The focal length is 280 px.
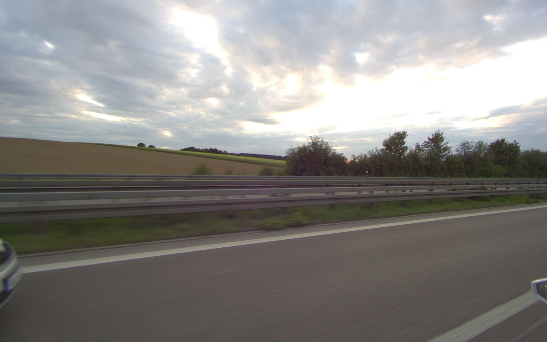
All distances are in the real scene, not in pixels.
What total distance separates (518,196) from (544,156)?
80.0 m

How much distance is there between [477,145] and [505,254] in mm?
59896

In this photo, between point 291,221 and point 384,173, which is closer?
point 291,221

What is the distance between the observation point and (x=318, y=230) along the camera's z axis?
272 inches

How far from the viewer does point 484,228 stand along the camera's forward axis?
24.8 feet

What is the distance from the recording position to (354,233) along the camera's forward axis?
667 cm

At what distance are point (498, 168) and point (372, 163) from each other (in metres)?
39.5

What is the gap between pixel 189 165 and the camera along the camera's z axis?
69047 mm

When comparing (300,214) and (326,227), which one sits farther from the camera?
(300,214)

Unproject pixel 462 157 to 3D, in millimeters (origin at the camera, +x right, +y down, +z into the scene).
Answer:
(35240, -2850, 52979)

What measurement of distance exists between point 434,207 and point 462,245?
632cm

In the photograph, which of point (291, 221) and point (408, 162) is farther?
point (408, 162)

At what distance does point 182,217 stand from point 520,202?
1752 cm

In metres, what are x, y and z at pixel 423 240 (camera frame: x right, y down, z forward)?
(3.20, 1.41, 6.08)

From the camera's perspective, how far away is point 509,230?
7.49 m

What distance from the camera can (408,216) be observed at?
375 inches

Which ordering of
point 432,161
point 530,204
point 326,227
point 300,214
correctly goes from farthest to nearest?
point 432,161 → point 530,204 → point 300,214 → point 326,227

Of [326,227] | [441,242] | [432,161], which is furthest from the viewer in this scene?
[432,161]

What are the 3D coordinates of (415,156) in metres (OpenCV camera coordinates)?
(22.06, -2.47, 44.11)

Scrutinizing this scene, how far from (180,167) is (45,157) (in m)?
27.6

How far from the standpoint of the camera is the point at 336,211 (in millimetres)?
9102

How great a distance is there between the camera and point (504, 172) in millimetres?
61796

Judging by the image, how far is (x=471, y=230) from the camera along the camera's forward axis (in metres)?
7.30
